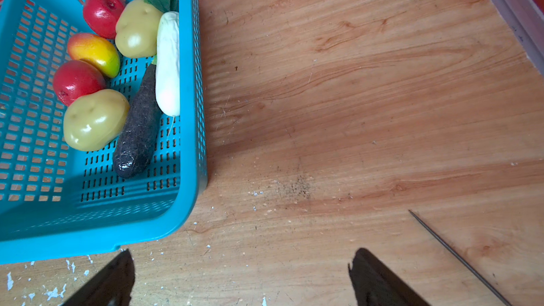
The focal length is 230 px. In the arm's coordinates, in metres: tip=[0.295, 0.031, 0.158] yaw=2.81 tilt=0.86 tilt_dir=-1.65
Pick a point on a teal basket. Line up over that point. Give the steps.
Teal basket: pixel (37, 200)
Where the gripper would land: (282, 236)
Offset right in the picture ≈ -0.284 m
Offset up in the picture ≈ 0.038 m
Picture right, in the arm's axes = (cos(yaw), sin(yaw)) = (cos(2.81), sin(2.81)) = (-0.946, 0.326)
Picture up, in the arm's axes = (-sin(yaw), cos(yaw)) = (-0.326, -0.946)
Move = offset right * picture right + offset up * picture up = -0.284 * (-0.946, 0.326) + 0.038 * (-0.326, -0.946) = (0.256, -0.129) m
Goal = tip + move = (0.295, 0.031) + (0.256, -0.129) = (0.551, -0.098) m
Distance to move = sqrt(0.256^2 + (-0.129)^2) = 0.287 m
Lined up before the move (within 0.02 m)? 0.287 >= 0.02, so no
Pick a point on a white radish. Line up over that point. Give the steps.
White radish: pixel (167, 71)
Where the gripper would land: (282, 236)
Offset right in the picture ≈ -0.115 m
Offset up in the picture ≈ 0.167 m
Picture right, in the arm's axes = (cos(yaw), sin(yaw)) = (cos(2.81), sin(2.81)) = (-0.946, 0.326)
Picture up, in the arm's axes = (-sin(yaw), cos(yaw)) = (-0.326, -0.946)
Move = offset right * picture right + offset up * picture up = -0.115 * (-0.946, 0.326) + 0.167 * (-0.326, -0.946) = (0.054, -0.195) m
Goal = tip + move = (0.295, 0.031) + (0.054, -0.195) = (0.349, -0.164) m
Distance to move = sqrt(0.054^2 + (-0.195)^2) = 0.202 m
Lined up before the move (within 0.02 m)? 0.202 >= 0.02, so no
